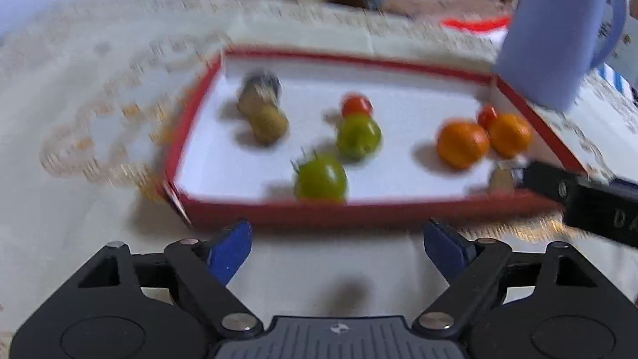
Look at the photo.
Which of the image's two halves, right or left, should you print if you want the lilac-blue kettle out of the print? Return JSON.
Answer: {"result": "left"}
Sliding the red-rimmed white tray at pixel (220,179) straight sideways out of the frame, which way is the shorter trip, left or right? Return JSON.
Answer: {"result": "left"}
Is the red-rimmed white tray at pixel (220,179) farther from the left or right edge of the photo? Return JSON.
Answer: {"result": "right"}
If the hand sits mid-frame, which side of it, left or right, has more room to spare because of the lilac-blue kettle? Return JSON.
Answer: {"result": "left"}
